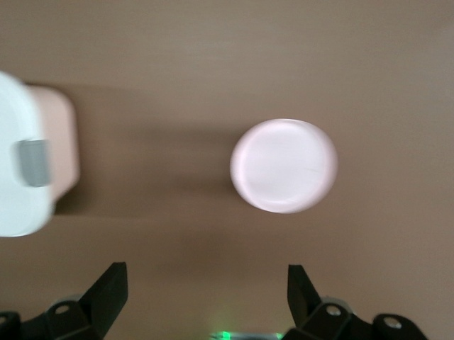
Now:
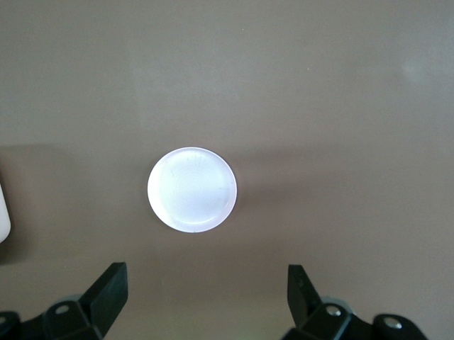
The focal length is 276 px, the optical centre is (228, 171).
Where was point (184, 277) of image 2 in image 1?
[249, 256]
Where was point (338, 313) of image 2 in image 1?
on the gripper
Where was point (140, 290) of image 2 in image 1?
[201, 263]
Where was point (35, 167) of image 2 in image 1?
[113, 115]
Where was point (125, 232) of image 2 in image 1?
[197, 201]
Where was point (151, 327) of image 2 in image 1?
[203, 302]
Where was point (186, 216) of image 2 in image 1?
[267, 194]
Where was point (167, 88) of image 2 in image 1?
[279, 48]
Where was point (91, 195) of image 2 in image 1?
[168, 156]
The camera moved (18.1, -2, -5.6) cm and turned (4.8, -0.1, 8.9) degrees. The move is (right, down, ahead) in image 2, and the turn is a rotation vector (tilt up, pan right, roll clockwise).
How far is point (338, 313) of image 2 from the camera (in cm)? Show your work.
Match in image 1: it moves with the camera, so can't triangulate
Depth ≈ 10.3 cm
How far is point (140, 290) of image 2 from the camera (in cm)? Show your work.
Match in image 1: (201, 263)
Lens distortion: small
With the camera's turn undone = (201, 263) rotated by (-4.8, 0.1, -8.9) degrees = (217, 293)
Shift in x = 217 − 140 = 77 px
Pixels from centre = 217 − 228 = -11 px
Depth = (focal length × move right − pixels from centre × move ahead) / shift = (276 × 18.1 − (-11) × (-5.6)) / 77 = (4995.6 − 61.6) / 77 = 4934 / 77 = 64.1 cm
